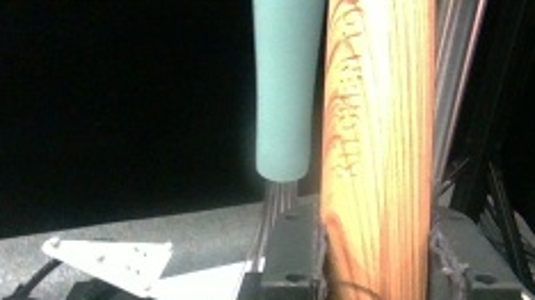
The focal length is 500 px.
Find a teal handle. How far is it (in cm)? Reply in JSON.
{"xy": [284, 58], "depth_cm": 17.2}
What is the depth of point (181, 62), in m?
1.24
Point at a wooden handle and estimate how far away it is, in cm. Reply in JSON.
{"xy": [378, 85], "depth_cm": 9.5}
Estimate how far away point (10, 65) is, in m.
1.05
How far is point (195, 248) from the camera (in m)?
1.48
